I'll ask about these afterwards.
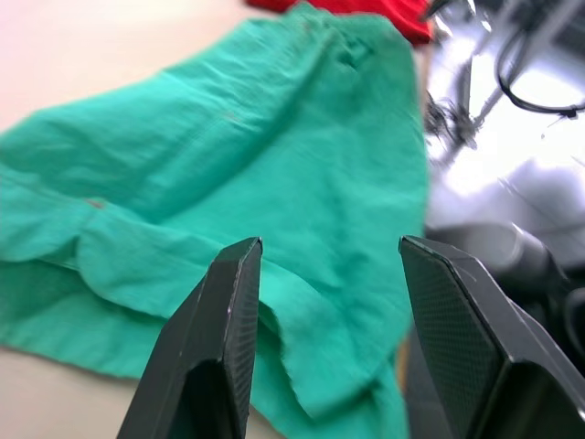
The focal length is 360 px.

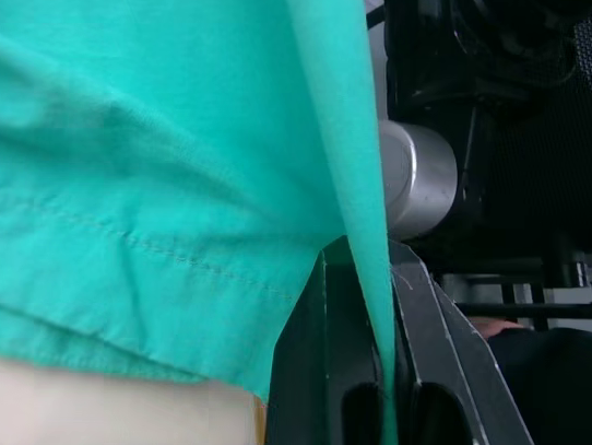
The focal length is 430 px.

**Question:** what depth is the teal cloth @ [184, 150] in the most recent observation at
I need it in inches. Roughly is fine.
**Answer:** Approximately 4 inches

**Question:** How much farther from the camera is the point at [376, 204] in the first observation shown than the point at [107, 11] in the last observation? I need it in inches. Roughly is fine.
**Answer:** 6 inches

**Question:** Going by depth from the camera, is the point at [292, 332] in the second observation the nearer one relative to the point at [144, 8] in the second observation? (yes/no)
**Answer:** Yes

